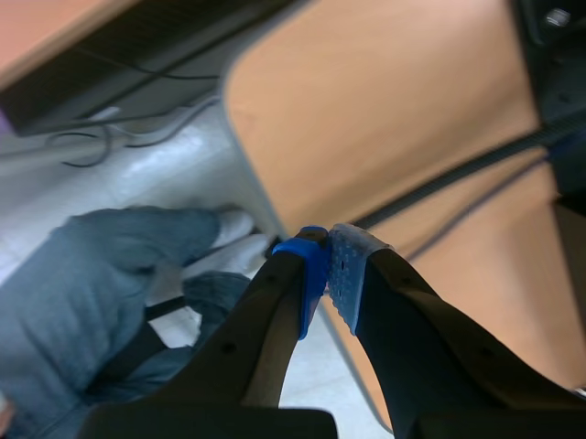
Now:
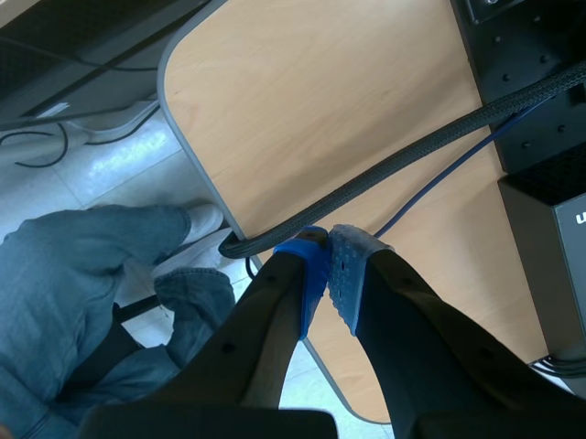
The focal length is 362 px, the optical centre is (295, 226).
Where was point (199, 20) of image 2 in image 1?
[264, 34]
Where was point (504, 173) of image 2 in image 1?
[559, 194]
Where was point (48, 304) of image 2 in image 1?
[87, 298]
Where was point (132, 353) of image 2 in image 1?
[159, 351]
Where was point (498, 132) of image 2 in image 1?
[555, 151]
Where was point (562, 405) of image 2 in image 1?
on the gripper
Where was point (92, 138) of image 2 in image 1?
[132, 141]
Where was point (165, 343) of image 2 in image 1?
[190, 344]
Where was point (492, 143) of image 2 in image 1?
[547, 162]
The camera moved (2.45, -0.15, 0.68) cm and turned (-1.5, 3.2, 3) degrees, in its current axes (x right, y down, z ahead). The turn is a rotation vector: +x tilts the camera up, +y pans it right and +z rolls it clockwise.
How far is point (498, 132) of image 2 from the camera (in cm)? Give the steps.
In image 1: (555, 151)
Lens distortion: small
Corrected for the turn = (555, 151) rotated by (1.5, -3.2, -3) degrees = (523, 131)
Disparity in x = 523 - 498 = 25 px
Pixels from centre = 523 - 295 = 228 px
Depth = (focal length * move right - pixels from centre * move ahead) / disparity = (362 * 2.45 - 228 * 0.68) / 25 = (886.9 - 155.04) / 25 = 731.86 / 25 = 29.3 cm
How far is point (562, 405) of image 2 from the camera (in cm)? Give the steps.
In image 1: it moves with the camera, so can't triangulate
Depth ≈ 5.5 cm
